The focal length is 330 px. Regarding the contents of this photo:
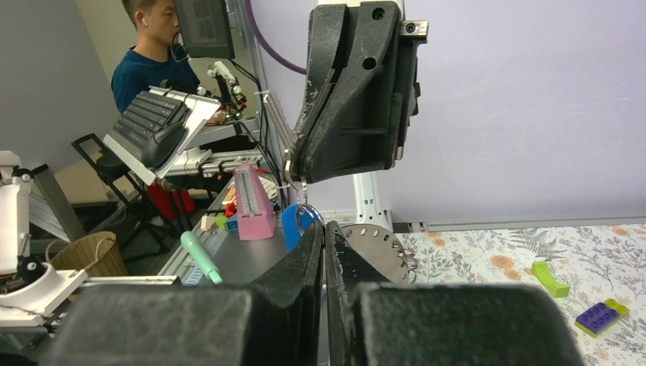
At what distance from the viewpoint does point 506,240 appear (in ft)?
2.544

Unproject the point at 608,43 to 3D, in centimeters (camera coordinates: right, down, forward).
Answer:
(59.6, -30.2, 68.9)

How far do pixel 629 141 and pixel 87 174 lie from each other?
3.170 metres

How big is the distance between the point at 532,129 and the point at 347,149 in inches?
30.62

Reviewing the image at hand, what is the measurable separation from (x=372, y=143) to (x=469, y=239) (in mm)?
682

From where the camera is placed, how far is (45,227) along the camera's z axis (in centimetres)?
200.8

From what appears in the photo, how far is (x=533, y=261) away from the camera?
2.240 ft

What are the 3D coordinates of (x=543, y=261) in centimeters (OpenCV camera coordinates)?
(46.8, 16.0, 70.3)

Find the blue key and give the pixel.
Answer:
(295, 221)

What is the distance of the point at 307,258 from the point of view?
9.6 cm

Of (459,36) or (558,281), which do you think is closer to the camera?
(558,281)

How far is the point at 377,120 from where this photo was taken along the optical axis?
20.8 cm

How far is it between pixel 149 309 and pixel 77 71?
8.928ft

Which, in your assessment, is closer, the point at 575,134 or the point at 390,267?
the point at 390,267

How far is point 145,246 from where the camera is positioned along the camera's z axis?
2.424m

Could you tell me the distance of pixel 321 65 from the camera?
19.3 cm

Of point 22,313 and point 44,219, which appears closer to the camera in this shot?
point 22,313

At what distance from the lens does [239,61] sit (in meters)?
0.776
